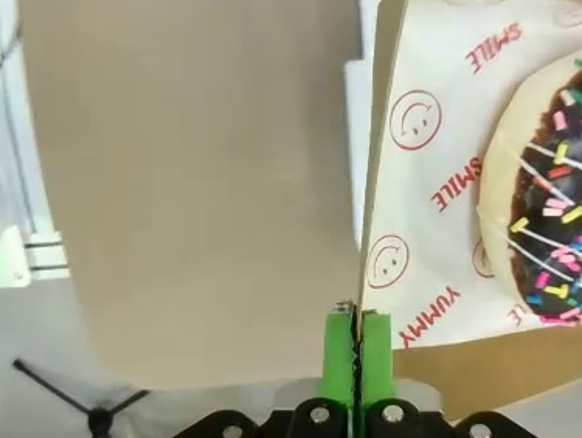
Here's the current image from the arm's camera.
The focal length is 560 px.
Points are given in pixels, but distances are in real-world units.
So how far is the point at x=235, y=235 from the point at x=458, y=392?
12.6 inches.
Going by depth from the camera, is the point at x=241, y=75 the nearer one relative to the point at x=458, y=392?
No.
Which is farther from the spot the photo was taken from, the point at x=278, y=31 or the point at x=235, y=235?
The point at x=235, y=235.
Could you estimate how far the point at x=233, y=308 is from the camera?
19.9 inches.
Please tell me the depth of the point at x=421, y=64 as seen from the camera.
6.0 inches.
What is the distance between the camera and the point at x=205, y=160?
17.8 inches.
